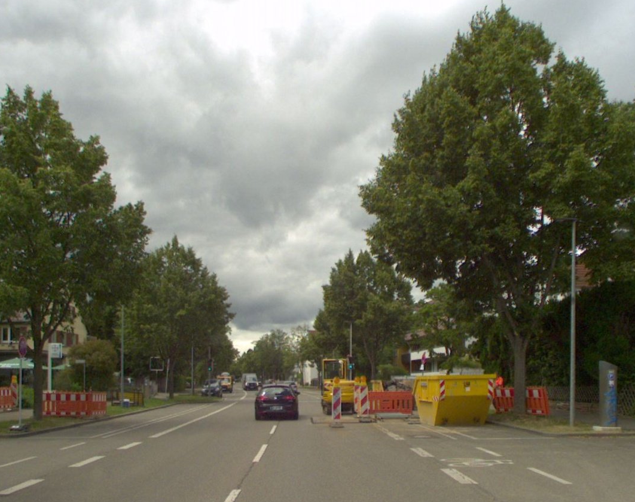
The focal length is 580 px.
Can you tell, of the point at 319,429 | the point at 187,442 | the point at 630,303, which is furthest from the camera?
the point at 630,303

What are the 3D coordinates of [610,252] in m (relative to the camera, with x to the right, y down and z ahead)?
(9.39, 0.17, 19.92)

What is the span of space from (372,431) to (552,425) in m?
5.30

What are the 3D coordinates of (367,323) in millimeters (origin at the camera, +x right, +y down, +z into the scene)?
(3936, 5831, 47021)

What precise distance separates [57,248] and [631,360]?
18.9 m

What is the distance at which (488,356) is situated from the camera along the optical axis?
103ft

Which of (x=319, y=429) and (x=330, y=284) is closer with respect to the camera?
(x=319, y=429)

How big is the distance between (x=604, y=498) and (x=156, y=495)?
19.0 ft

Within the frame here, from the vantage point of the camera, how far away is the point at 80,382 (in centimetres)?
3830

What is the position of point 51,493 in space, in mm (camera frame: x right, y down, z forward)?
(-3769, 3316, 7442)

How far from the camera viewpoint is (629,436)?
14606 mm

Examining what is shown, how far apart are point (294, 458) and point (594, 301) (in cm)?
1421

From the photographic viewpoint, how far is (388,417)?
20786 mm

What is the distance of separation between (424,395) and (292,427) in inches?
197

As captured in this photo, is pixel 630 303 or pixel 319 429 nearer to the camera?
pixel 319 429

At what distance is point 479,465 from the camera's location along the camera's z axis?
9.81 meters

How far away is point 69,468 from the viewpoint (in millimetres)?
9849

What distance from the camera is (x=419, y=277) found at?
20.8 metres

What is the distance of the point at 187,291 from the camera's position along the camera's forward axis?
41.5 meters

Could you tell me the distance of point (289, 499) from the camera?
6.93 metres

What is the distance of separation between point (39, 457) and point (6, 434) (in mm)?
5545

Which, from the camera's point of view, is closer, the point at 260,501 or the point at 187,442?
the point at 260,501

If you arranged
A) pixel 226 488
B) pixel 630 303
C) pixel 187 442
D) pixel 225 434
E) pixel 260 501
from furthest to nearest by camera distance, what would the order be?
pixel 630 303 > pixel 225 434 > pixel 187 442 > pixel 226 488 > pixel 260 501
